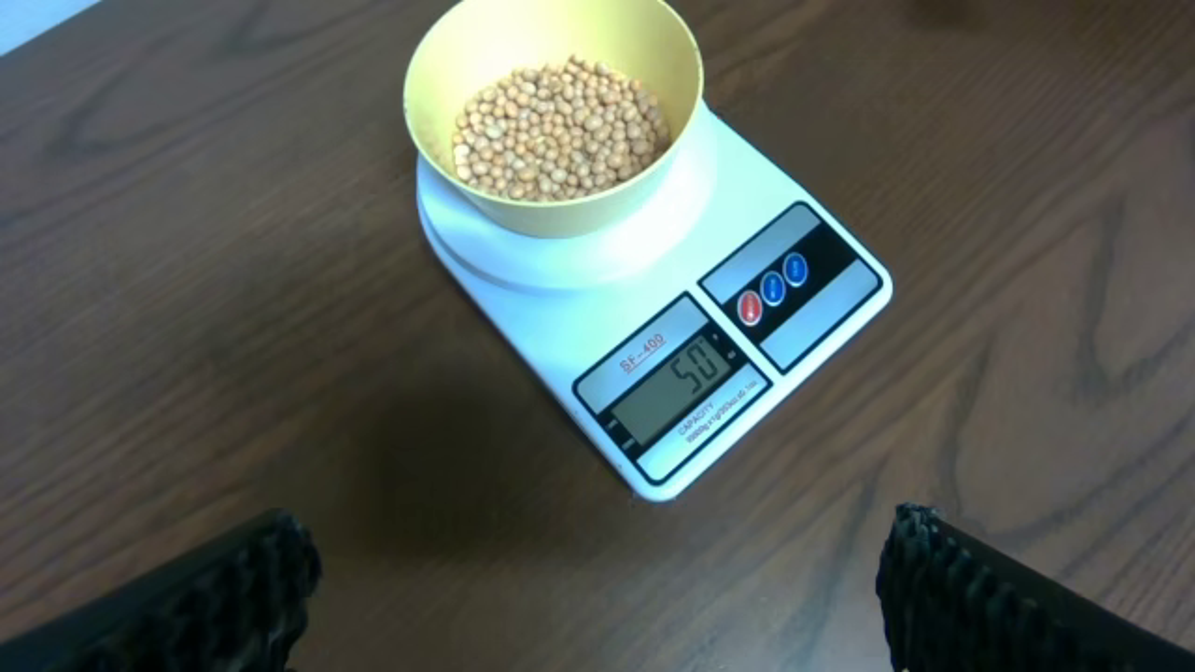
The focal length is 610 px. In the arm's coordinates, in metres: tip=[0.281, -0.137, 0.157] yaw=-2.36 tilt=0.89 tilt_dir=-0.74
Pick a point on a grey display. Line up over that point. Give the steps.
Grey display: at (695, 370)
Where the gripper would land: (620, 589)
Error right in the picture ≈ 0.032 m
Error up in the picture ≈ 0.086 m
Picture right, in the arm's axes = (cos(yaw), sin(yaw)) = (cos(-2.36), sin(-2.36)) = (-0.710, -0.704)
Picture up, in the arm's axes = (-sin(yaw), cos(yaw)) = (0.704, -0.710)
Move = error right × picture right + error up × picture up = 0.032 × (-0.710, -0.704) + 0.086 × (0.704, -0.710) = (0.038, -0.084) m
Target = tip + move = (0.281, -0.137) + (0.038, -0.084) = (0.319, -0.221) m
Distance to move = √(0.038² + (-0.084)²) = 0.092 m
Lined up to begin with (within 0.02 m)? 0.092 ≥ 0.02, so no
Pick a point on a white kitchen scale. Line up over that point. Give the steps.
White kitchen scale: at (674, 314)
Where the gripper would land: (620, 589)
Error right in the picture ≈ 0.024 m
Error up in the picture ≈ 0.111 m
Picture right, in the arm's axes = (cos(yaw), sin(yaw)) = (cos(-2.36), sin(-2.36)) = (-0.710, -0.704)
Picture up, in the arm's axes = (-sin(yaw), cos(yaw)) = (0.704, -0.710)
Move = error right × picture right + error up × picture up = 0.024 × (-0.710, -0.704) + 0.111 × (0.704, -0.710) = (0.061, -0.096) m
Target = tip + move = (0.281, -0.137) + (0.061, -0.096) = (0.342, -0.233) m
Distance to move = √(0.061² + (-0.096)²) = 0.114 m
Lined up to begin with (within 0.02 m)? 0.114 ≥ 0.02, so no
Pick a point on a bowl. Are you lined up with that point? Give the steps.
Bowl: at (495, 36)
Where the gripper would land: (620, 589)
Error right in the picture ≈ -0.054 m
Error up in the picture ≈ 0.227 m
Picture right, in the arm's axes = (cos(yaw), sin(yaw)) = (cos(-2.36), sin(-2.36)) = (-0.710, -0.704)
Picture up, in the arm's axes = (-sin(yaw), cos(yaw)) = (0.704, -0.710)
Move = error right × picture right + error up × picture up = -0.054 × (-0.710, -0.704) + 0.227 × (0.704, -0.710) = (0.198, -0.123) m
Target = tip + move = (0.281, -0.137) + (0.198, -0.123) = (0.479, -0.260) m
Distance to move = √(0.198² + (-0.123)²) = 0.233 m
Lined up (within 0.02 m)? 0.233 ≥ 0.02, so no
